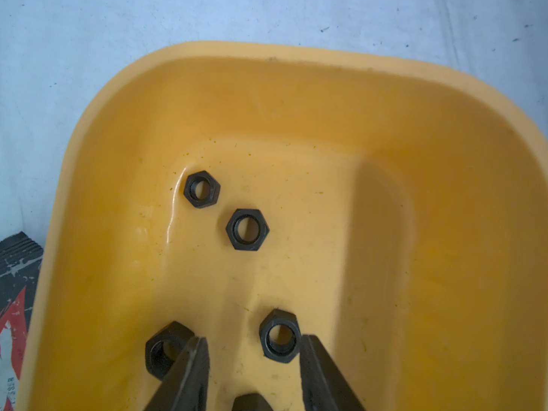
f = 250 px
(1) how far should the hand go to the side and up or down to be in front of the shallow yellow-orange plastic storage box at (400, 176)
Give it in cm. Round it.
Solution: Right 8 centimeters / up 4 centimeters.
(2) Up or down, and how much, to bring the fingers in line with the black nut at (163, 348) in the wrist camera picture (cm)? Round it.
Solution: Down 4 centimeters.
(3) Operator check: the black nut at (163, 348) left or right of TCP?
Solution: Left.
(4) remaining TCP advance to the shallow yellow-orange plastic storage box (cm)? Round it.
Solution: 6 centimeters.
